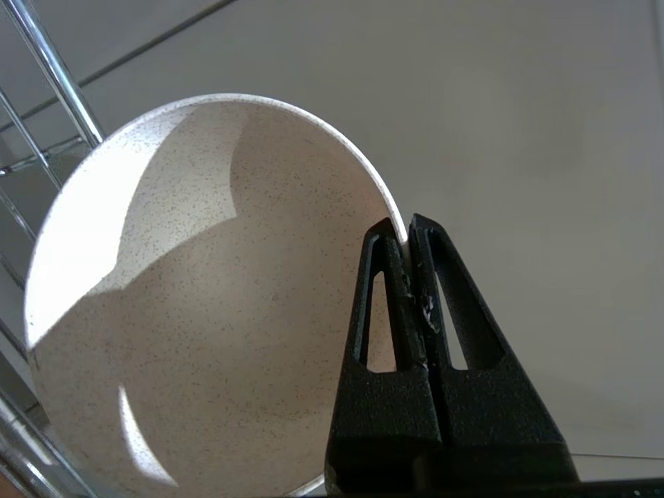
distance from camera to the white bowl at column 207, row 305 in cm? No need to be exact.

19

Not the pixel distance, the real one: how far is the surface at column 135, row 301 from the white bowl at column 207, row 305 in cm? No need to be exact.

3

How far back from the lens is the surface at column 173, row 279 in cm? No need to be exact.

19

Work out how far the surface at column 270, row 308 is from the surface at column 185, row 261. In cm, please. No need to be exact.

4

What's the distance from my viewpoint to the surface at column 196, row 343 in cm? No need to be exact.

19

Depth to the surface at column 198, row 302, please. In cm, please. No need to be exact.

19

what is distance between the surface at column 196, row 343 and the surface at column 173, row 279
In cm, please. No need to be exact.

3

